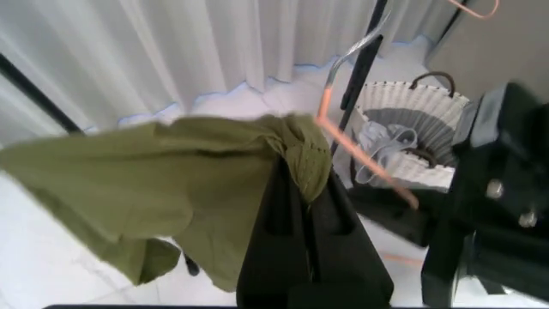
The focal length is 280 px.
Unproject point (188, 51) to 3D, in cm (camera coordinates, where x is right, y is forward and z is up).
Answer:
(-38.8, 126.0, 47.9)

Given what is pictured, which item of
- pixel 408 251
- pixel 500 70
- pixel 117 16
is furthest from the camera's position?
pixel 500 70

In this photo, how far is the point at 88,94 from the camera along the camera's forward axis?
1219 mm

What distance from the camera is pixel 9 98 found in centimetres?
111.1

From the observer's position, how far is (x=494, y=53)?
52.35 inches

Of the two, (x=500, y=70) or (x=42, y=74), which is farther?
(x=500, y=70)

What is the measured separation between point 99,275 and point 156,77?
0.90m

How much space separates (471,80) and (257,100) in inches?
45.19

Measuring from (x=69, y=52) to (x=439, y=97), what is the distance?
141.4cm

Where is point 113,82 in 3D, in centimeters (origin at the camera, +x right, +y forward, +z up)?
(-73.2, 126.1, 33.6)

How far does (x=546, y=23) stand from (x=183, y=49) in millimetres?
1529

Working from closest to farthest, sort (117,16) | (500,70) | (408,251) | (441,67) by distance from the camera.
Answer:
(117,16)
(408,251)
(500,70)
(441,67)

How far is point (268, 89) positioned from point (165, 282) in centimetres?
108.2

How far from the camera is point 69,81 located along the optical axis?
43.90 inches

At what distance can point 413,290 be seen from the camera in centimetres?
109.5

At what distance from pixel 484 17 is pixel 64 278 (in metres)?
2.19

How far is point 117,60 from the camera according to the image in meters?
1.15

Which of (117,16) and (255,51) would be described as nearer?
(117,16)

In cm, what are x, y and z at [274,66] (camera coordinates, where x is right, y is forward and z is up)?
(0.5, 149.3, 48.2)

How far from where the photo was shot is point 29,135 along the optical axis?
1299mm

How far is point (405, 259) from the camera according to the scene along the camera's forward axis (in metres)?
1.15

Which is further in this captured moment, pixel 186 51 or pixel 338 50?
pixel 338 50

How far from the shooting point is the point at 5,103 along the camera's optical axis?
44.72 inches
